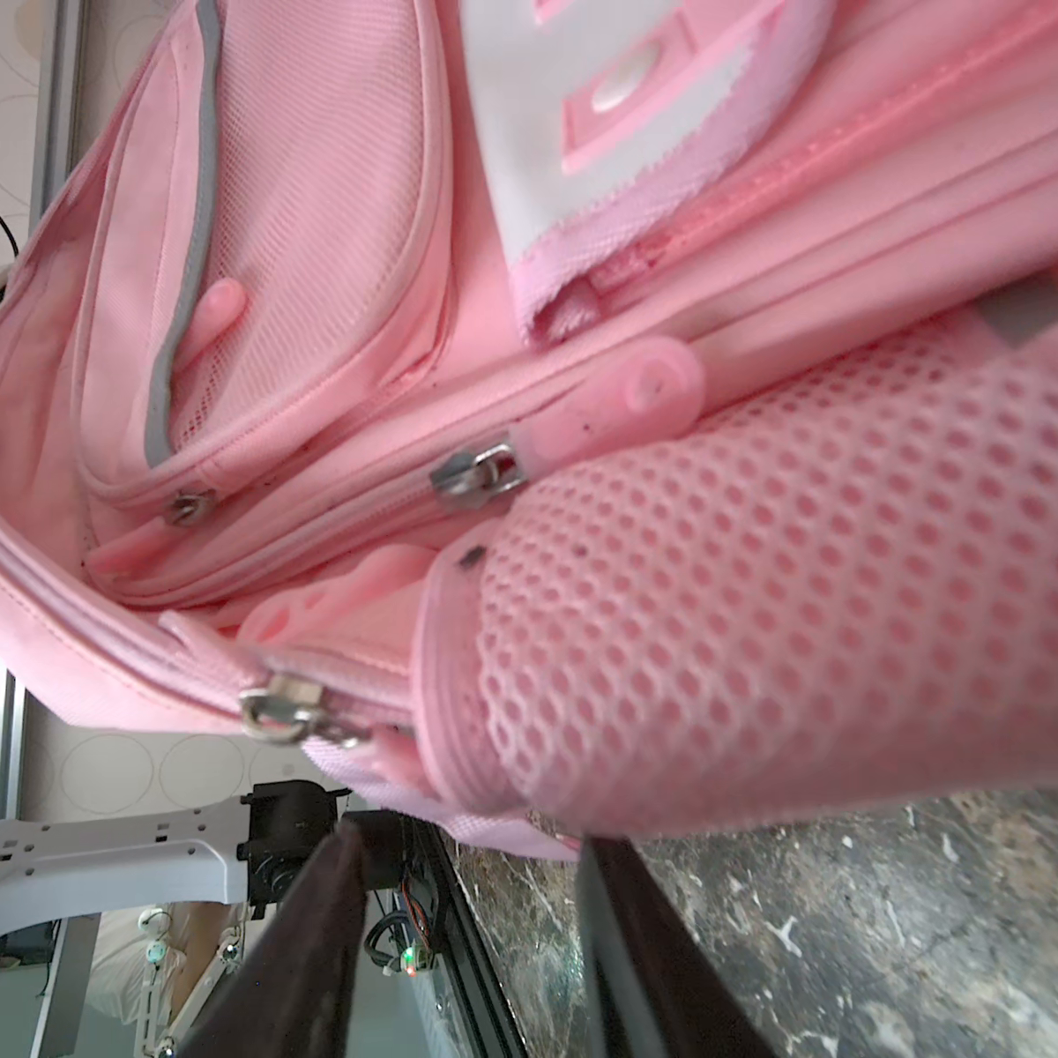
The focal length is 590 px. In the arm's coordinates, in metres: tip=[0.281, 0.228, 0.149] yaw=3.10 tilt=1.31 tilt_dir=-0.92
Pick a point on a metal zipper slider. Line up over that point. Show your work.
Metal zipper slider: at (277, 729)
Going straight down, the gripper lands at: (1009, 840)
Offset right in the picture ≈ -0.003 m
Offset up in the picture ≈ 0.019 m
Picture right, in the arm's axes = (cos(yaw), sin(yaw)) = (cos(3.10), sin(3.10)) = (-0.999, 0.042)
Picture up, in the arm's axes = (-sin(yaw), cos(yaw)) = (-0.042, -0.999)
Move = offset right · picture right + offset up · picture up = -0.003 · (-0.999, 0.042) + 0.019 · (-0.042, -0.999) = (0.002, -0.019) m
Target = tip + move = (0.281, 0.228) + (0.002, -0.019) = (0.283, 0.209) m
Length of the move = √(0.002² + (-0.019)²) = 0.019 m
Lined up already (within 0.02 m)? 0.019 < 0.02, so yes
